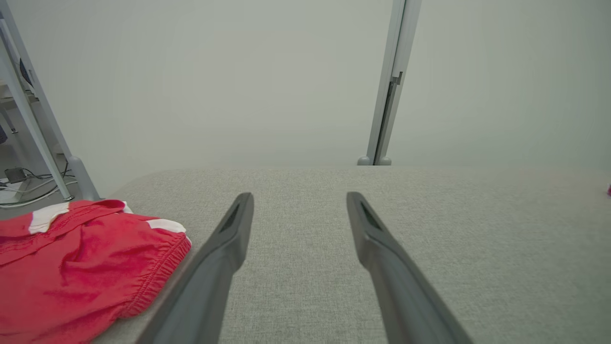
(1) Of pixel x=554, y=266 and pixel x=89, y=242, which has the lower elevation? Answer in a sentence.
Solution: It's pixel x=554, y=266.
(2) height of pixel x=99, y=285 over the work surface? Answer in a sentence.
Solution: Its height is 2.2 centimetres.
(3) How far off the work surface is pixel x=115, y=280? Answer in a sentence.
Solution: It's 2.3 centimetres up.
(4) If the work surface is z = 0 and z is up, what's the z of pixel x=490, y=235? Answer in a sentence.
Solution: It's 0.0 centimetres up.
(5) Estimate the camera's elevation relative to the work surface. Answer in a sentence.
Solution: The camera is at 19.0 centimetres.
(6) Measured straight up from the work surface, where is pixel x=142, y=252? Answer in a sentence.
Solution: Its height is 3.2 centimetres.
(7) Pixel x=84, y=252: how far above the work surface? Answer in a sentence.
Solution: Its height is 2.2 centimetres.
